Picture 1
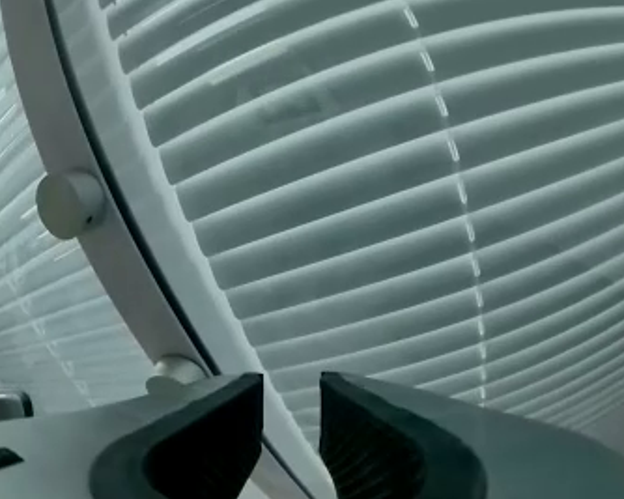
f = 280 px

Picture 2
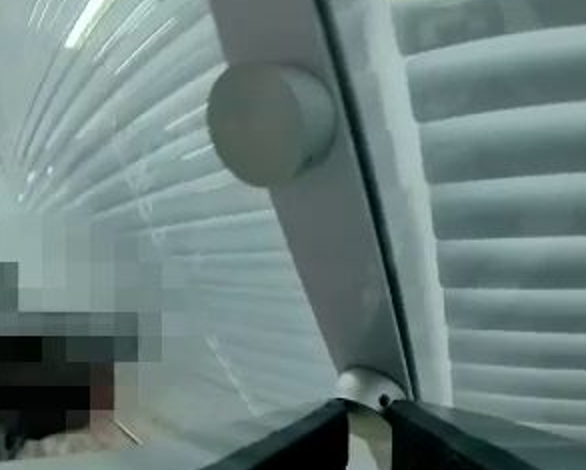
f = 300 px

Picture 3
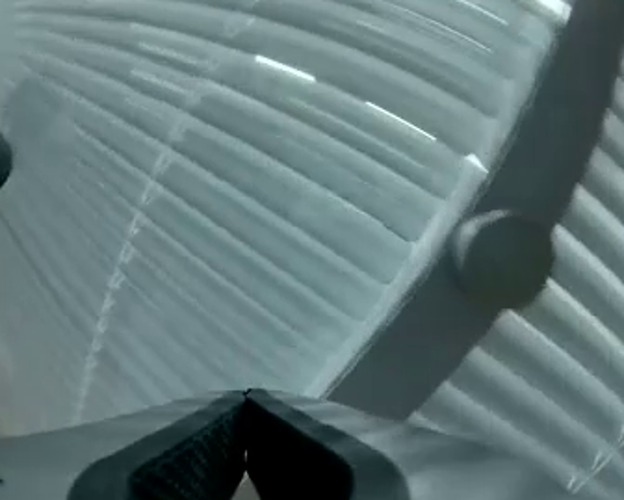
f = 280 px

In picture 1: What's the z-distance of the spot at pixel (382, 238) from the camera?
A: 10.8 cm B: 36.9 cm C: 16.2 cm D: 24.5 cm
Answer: C
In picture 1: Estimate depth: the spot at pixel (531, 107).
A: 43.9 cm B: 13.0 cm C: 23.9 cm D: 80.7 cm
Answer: B
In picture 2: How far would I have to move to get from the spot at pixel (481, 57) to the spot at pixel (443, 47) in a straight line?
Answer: 1.2 cm
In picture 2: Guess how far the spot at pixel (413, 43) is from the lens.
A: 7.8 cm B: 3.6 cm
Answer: A
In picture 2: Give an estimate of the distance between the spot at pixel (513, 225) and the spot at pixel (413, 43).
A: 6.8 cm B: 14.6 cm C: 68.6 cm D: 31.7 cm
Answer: A
